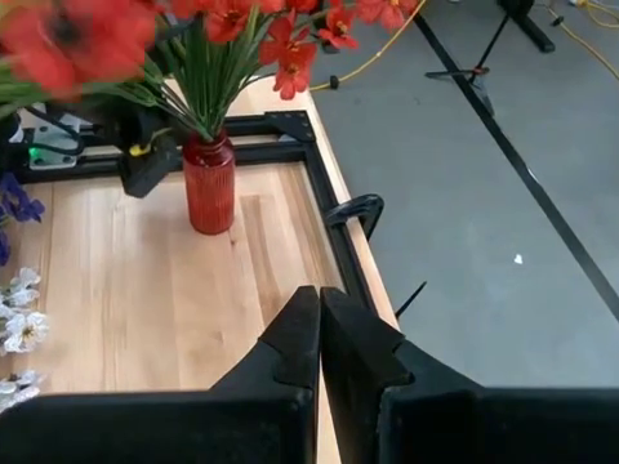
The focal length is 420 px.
the red vase located at <208, 192> z-depth ... 42.1 centimetres
pixel <346, 83> vs pixel <328, 251> depth delta ... 163.6 centimetres
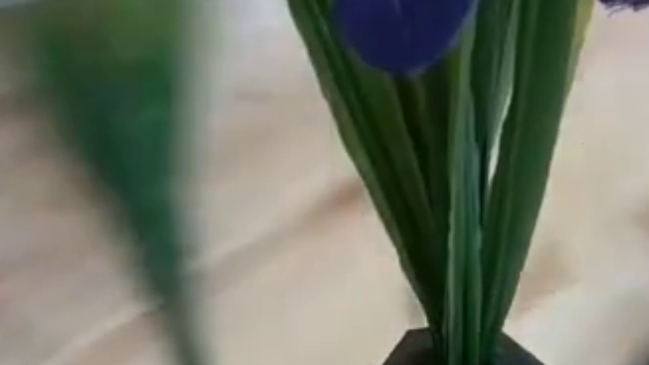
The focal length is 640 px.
pixel <594, 34> z-depth ... 33.3 centimetres
pixel <592, 280> vs pixel <233, 350> depth delta ... 10.0 centimetres
